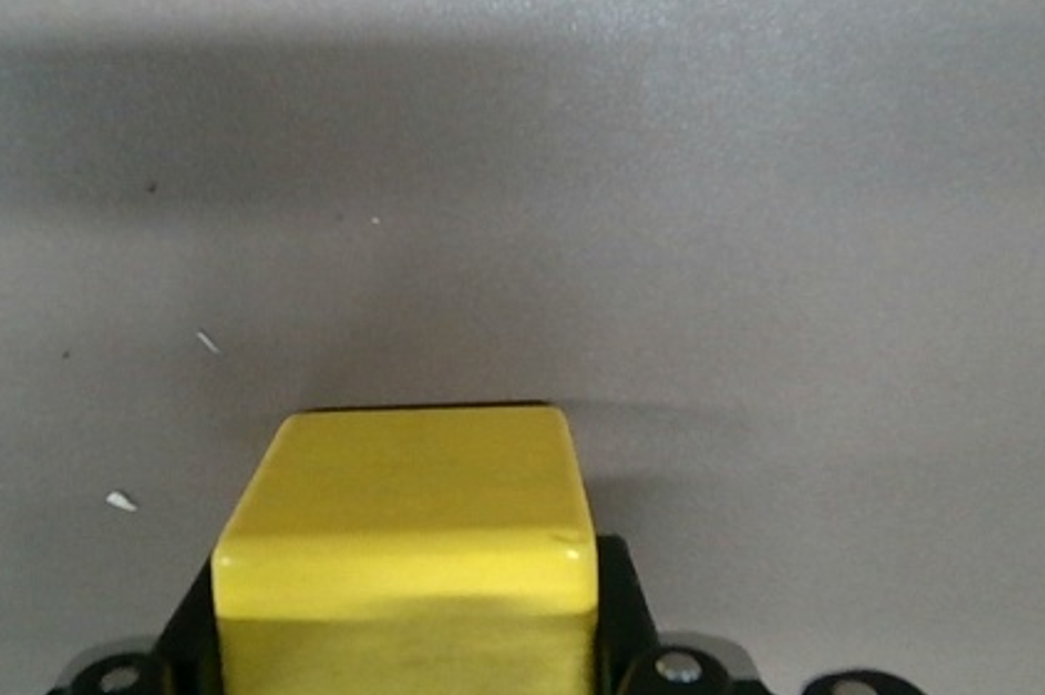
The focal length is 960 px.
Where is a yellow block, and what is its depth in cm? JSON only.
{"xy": [405, 557], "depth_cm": 12.4}
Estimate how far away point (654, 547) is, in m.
0.174
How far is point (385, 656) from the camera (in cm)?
12.5
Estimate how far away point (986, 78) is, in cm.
16.1
